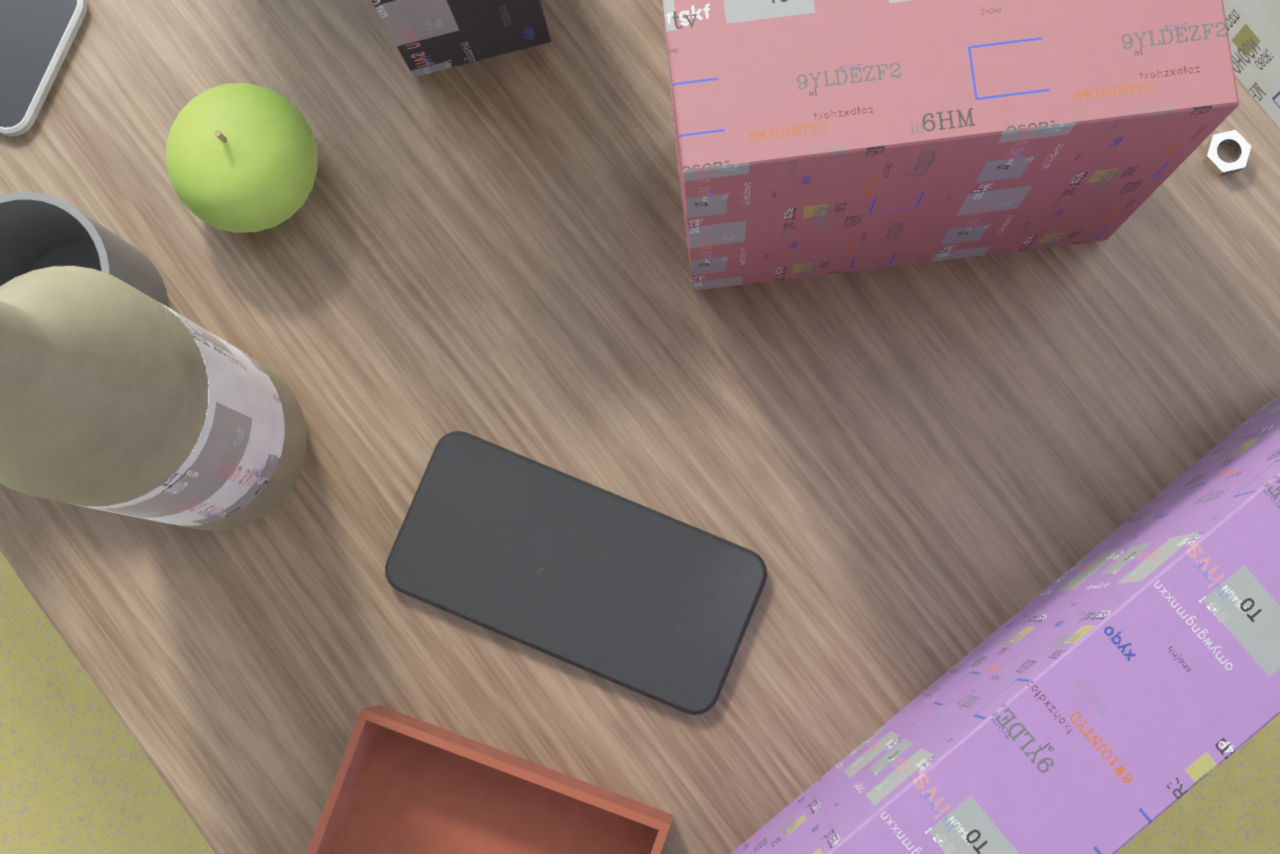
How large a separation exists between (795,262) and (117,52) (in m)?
0.312

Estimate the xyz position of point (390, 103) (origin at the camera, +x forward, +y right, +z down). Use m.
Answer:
(0.791, -0.108, -0.140)

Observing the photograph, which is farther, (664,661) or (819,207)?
(664,661)

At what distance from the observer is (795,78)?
57.9 centimetres

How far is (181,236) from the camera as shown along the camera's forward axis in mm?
788

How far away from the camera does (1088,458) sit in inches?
29.95

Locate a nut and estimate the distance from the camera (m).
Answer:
[1235, 144], 0.768 m

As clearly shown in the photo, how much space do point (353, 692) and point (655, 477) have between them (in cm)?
15.4

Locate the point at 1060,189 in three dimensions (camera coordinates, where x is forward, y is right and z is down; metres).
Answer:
(0.663, 0.152, -0.086)

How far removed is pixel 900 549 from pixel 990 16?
0.839ft

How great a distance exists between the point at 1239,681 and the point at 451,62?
0.419 m

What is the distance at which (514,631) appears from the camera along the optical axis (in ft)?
2.477

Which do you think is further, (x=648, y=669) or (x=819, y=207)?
(x=648, y=669)

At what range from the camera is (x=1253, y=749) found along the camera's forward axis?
1.561 m

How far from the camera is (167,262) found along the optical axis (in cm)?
78.7

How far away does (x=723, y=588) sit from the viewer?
753 millimetres

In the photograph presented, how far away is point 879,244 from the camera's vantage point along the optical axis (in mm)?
724

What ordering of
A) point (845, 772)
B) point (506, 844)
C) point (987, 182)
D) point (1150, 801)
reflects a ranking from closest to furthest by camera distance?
1. point (1150, 801)
2. point (987, 182)
3. point (845, 772)
4. point (506, 844)
